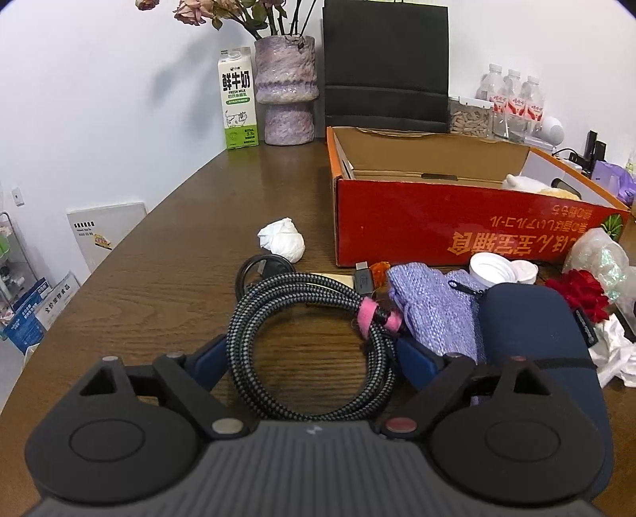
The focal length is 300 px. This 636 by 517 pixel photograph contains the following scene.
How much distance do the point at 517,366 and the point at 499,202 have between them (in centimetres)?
15.0

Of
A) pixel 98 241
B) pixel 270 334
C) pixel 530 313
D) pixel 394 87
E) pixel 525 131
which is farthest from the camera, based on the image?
pixel 98 241

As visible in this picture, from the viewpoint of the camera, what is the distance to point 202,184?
16.58 inches

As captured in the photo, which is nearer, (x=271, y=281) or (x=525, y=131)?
(x=271, y=281)

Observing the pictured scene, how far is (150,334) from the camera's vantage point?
0.18 metres

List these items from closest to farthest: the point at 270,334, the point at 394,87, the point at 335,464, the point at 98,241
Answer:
the point at 335,464 < the point at 270,334 < the point at 394,87 < the point at 98,241

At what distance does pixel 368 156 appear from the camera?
1.292 feet

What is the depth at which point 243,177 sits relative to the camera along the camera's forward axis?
433 mm

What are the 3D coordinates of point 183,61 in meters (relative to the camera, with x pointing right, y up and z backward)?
(-0.341, 0.526, -0.572)

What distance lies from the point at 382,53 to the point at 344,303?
55.3cm

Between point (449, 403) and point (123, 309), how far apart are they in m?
0.23

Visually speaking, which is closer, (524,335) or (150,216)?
(524,335)

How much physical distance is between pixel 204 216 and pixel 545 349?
1.119ft

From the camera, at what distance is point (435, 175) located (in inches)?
15.90

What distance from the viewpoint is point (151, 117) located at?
0.66 m

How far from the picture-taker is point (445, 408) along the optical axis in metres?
0.07

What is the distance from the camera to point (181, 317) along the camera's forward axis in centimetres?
19.4

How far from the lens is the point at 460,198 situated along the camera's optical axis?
18.7 cm

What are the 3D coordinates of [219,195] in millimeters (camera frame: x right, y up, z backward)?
(-131, 95, -380)

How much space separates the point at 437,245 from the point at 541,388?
0.514ft

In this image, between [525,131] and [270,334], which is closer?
[270,334]

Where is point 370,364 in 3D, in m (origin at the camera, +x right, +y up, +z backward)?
(0.028, -0.051, -0.147)
